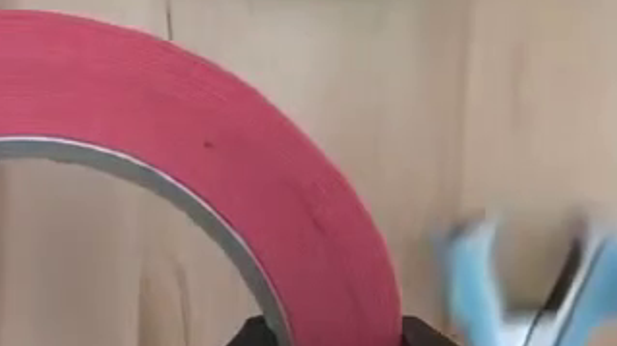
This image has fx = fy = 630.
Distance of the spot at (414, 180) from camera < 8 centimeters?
No.
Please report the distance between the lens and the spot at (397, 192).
Approximately 18.4 centimeters.
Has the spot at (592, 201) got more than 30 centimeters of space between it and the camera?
No.
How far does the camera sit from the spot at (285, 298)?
About 9.4 centimeters from the camera.
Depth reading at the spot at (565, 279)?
It's 17.0 centimeters away.
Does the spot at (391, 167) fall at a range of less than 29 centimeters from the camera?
Yes.
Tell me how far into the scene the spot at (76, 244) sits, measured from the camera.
Roughly 18.2 centimeters from the viewpoint.
